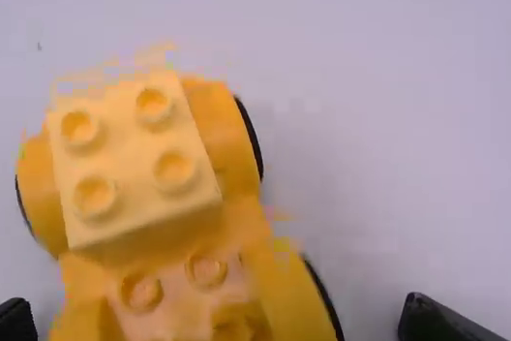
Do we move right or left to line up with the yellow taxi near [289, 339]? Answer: right
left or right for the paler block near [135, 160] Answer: Left, I think.
